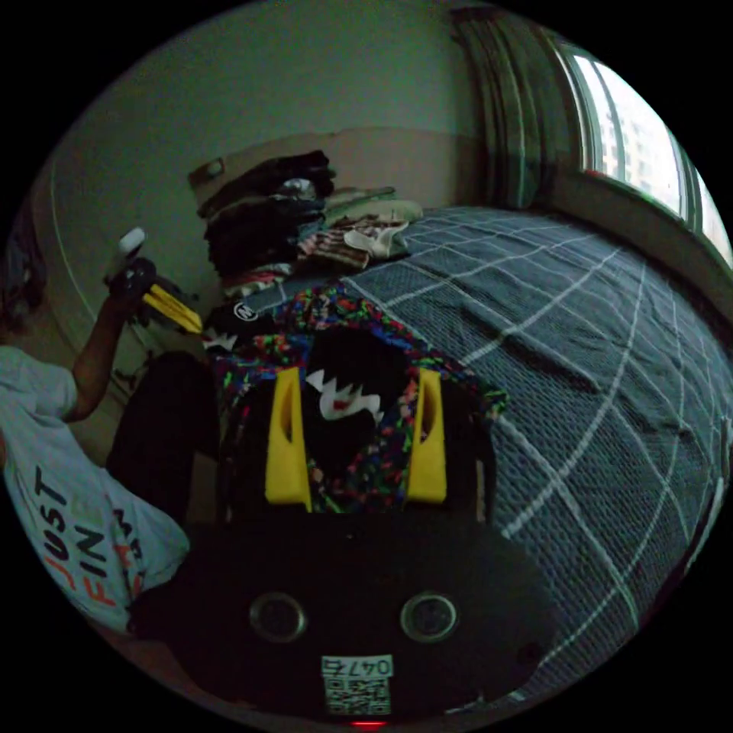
Operator: Depth of pixel (196,282) from the viewer, in cm?
Robot: 118.0 cm.
Operator: How far into the scene is pixel (508,214), counting from the camera, in cm?
Robot: 112.4 cm.
Operator: Camera-to-pixel (433,262) range, in cm?
Robot: 63.2 cm.
Operator: Not the pixel distance, the real one: how far is pixel (471,256) from pixel (289,214), in cm?
Robot: 63.5 cm.
Operator: Which is closer to where the photo was taken from, pixel (450,345) or pixel (289,214)?
Robot: Pixel (450,345).
